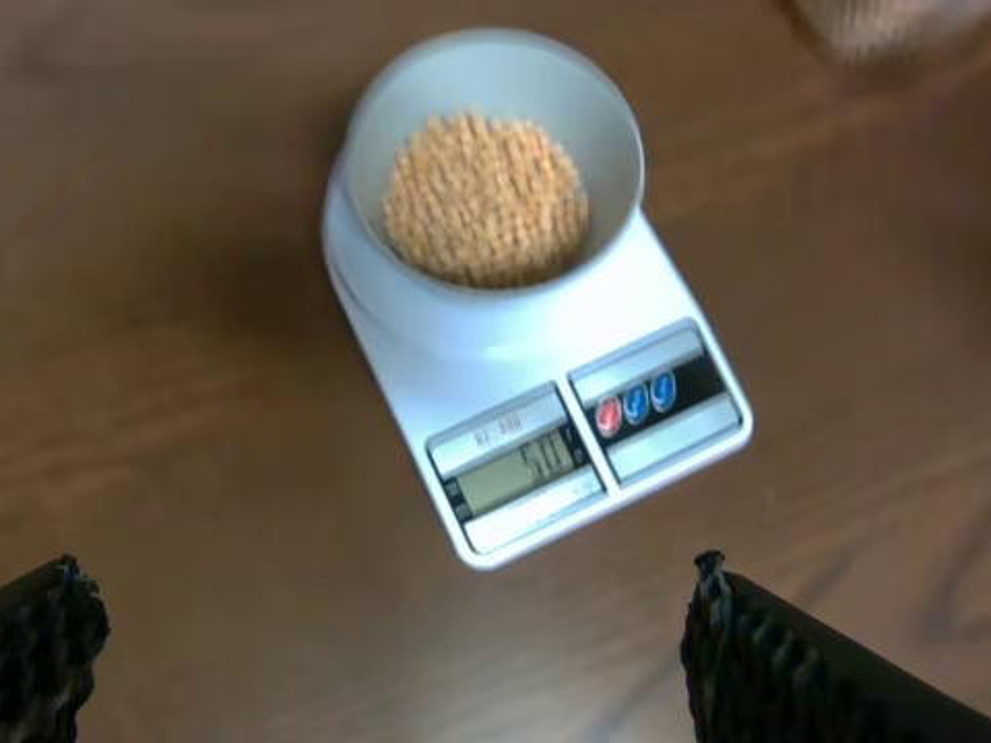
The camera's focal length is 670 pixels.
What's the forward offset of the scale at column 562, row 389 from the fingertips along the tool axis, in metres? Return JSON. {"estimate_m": 0.205}
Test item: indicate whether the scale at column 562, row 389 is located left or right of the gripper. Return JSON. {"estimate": "right"}
